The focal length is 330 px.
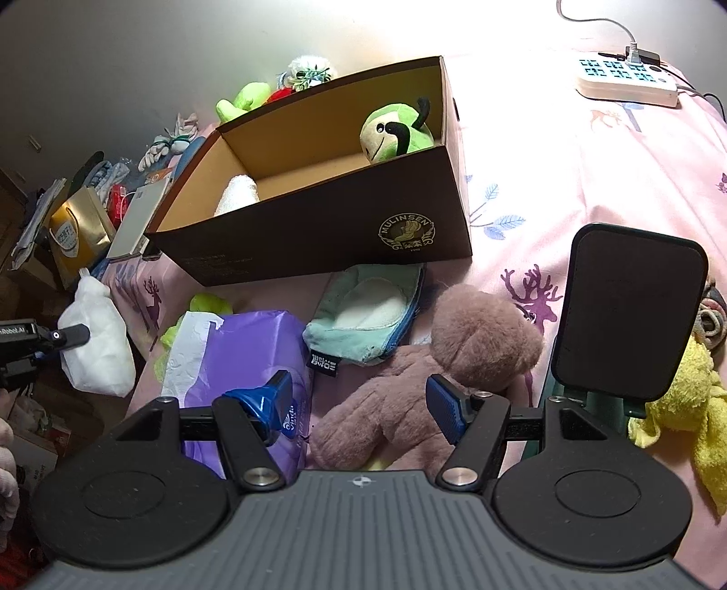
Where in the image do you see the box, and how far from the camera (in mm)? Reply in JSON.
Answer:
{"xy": [317, 236], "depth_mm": 271}

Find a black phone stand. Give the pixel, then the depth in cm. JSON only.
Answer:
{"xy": [629, 317], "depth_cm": 11.7}

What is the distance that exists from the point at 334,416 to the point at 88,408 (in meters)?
2.206

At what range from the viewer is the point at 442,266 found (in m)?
0.285

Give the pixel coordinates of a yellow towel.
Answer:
(682,417)

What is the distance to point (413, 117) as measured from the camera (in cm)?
30.7

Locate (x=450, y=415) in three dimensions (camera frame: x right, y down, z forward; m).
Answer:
(0.027, 0.037, 0.098)

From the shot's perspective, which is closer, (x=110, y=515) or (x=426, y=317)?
(x=110, y=515)

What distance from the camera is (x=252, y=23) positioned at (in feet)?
1.711

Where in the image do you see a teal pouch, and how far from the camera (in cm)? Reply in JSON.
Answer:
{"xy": [363, 312], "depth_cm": 25.1}

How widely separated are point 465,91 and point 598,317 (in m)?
0.451

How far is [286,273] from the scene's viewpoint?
1.105 feet

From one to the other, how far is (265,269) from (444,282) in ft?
0.576

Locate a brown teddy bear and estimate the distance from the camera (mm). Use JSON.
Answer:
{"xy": [407, 399], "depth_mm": 186}

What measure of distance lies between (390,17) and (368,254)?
52.7 centimetres

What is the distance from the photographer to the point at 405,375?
0.666 feet

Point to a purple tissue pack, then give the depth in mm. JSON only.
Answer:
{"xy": [247, 358], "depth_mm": 223}

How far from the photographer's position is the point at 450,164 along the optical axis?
0.203m

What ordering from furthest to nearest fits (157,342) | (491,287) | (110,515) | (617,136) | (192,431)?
(157,342) > (617,136) > (491,287) > (192,431) > (110,515)

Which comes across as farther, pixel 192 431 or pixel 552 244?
pixel 552 244

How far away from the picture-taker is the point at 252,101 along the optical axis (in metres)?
0.605

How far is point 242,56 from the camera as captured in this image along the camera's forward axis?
23.51 inches

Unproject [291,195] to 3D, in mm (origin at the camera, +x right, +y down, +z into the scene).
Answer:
(-50, -70, 228)
